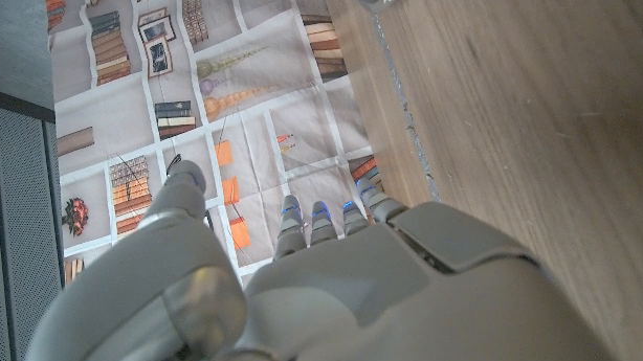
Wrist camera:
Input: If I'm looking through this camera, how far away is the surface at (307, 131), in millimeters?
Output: Around 576mm.
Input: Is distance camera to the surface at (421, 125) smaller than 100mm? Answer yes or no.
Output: No
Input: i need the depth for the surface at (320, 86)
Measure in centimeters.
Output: I'd say 58.8cm.
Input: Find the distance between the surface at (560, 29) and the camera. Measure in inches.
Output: Maybe 4.3in.
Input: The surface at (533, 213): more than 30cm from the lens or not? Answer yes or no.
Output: No
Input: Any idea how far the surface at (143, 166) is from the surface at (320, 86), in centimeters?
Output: Around 49.3cm, point to point.
